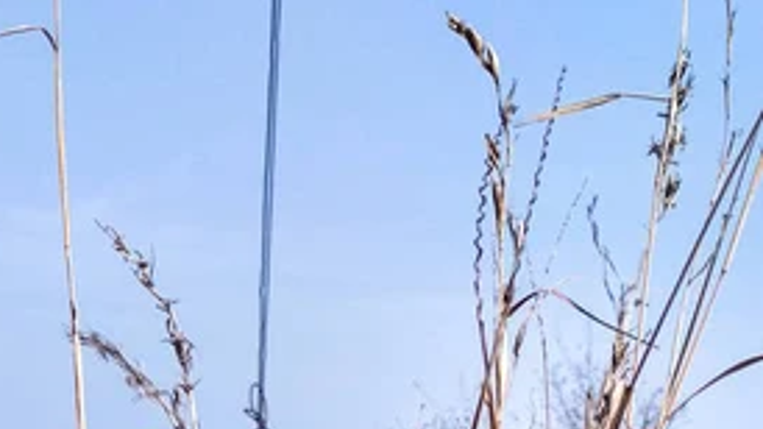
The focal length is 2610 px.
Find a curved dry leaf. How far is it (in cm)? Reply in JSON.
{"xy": [588, 107], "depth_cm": 161.6}
